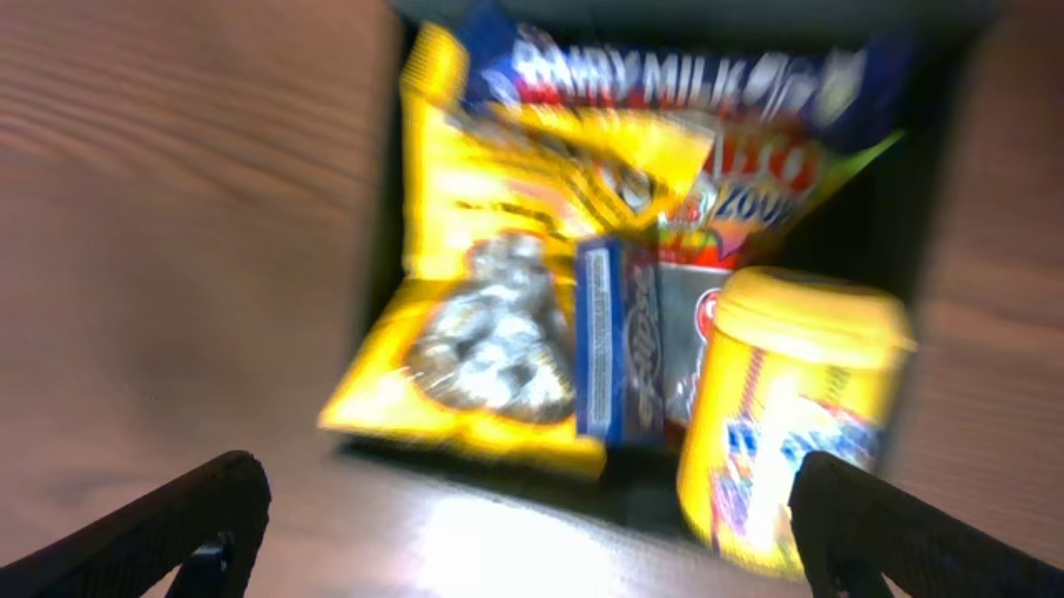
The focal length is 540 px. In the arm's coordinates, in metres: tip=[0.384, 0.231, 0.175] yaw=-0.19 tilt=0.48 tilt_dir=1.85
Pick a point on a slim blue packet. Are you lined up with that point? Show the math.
Slim blue packet: pixel (602, 339)
Going straight down, the gripper lands at: (596, 390)
Offset right in the picture ≈ 0.002 m
Offset up in the picture ≈ 0.019 m
Picture right, in the arm's axes = (cos(yaw), sin(yaw)) = (cos(-0.19), sin(-0.19)) = (0.982, -0.189)
Picture up, in the arm's axes = (-sin(yaw), cos(yaw)) = (0.189, 0.982)
Move = offset right × picture right + offset up × picture up = 0.002 × (0.982, -0.189) + 0.019 × (0.189, 0.982) = (0.006, 0.018) m
Target = tip + move = (0.384, 0.231) + (0.006, 0.018) = (0.390, 0.249) m
Length of the move = √(0.006² + 0.018²) = 0.019 m
Lined up (within 0.02 m)? 0.019 < 0.02, so yes
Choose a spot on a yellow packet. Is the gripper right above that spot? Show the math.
Yellow packet: pixel (482, 333)
Going straight down, the gripper lands at: (596, 390)
Offset right in the picture ≈ -0.043 m
Offset up in the picture ≈ 0.021 m
Picture right, in the arm's axes = (cos(yaw), sin(yaw)) = (cos(-0.19), sin(-0.19)) = (0.982, -0.189)
Picture up, in the arm's axes = (-sin(yaw), cos(yaw)) = (0.189, 0.982)
Move = offset right × picture right + offset up × picture up = -0.043 × (0.982, -0.189) + 0.021 × (0.189, 0.982) = (-0.038, 0.029) m
Target = tip + move = (0.384, 0.231) + (-0.038, 0.029) = (0.346, 0.260) m
Length of the move = √((-0.038)² + 0.029²) = 0.048 m
Lined up (within 0.02 m)? 0.048 ≥ 0.02, so no
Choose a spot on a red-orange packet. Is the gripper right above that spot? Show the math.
Red-orange packet: pixel (730, 183)
Going straight down, the gripper lands at: (596, 390)
Offset right in the picture ≈ 0.050 m
Offset up in the picture ≈ 0.079 m
Picture right, in the arm's axes = (cos(yaw), sin(yaw)) = (cos(-0.19), sin(-0.19)) = (0.982, -0.189)
Picture up, in the arm's axes = (-sin(yaw), cos(yaw)) = (0.189, 0.982)
Move = offset right × picture right + offset up × picture up = 0.050 × (0.982, -0.189) + 0.079 × (0.189, 0.982) = (0.064, 0.068) m
Target = tip + move = (0.384, 0.231) + (0.064, 0.068) = (0.448, 0.299) m
Length of the move = √(0.064² + 0.068²) = 0.093 m
Lined up (within 0.02 m)? 0.093 ≥ 0.02, so no
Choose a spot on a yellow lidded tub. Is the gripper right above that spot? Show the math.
Yellow lidded tub: pixel (798, 414)
Going straight down, the gripper lands at: (596, 390)
Offset right in the picture ≈ 0.065 m
Offset up in the picture ≈ -0.001 m
Picture right, in the arm's axes = (cos(yaw), sin(yaw)) = (cos(-0.19), sin(-0.19)) = (0.982, -0.189)
Picture up, in the arm's axes = (-sin(yaw), cos(yaw)) = (0.189, 0.982)
Move = offset right × picture right + offset up × picture up = 0.065 × (0.982, -0.189) + (-0.001) × (0.189, 0.982) = (0.064, -0.013) m
Target = tip + move = (0.384, 0.231) + (0.064, -0.013) = (0.448, 0.218) m
Length of the move = √(0.064² + (-0.013)²) = 0.065 m
Lined up (within 0.02 m)? 0.065 ≥ 0.02, so no
